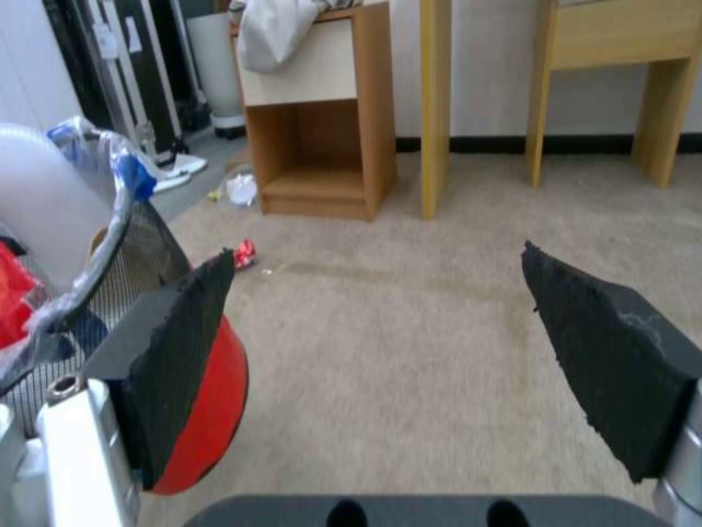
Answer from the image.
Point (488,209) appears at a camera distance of 103.1 centimeters.
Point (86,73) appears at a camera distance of 175.2 centimeters.
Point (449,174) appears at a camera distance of 125.4 centimeters.
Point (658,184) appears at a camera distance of 98.5 centimeters.
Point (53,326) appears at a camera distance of 23.3 centimeters.
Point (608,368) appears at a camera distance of 8.7 centimeters.
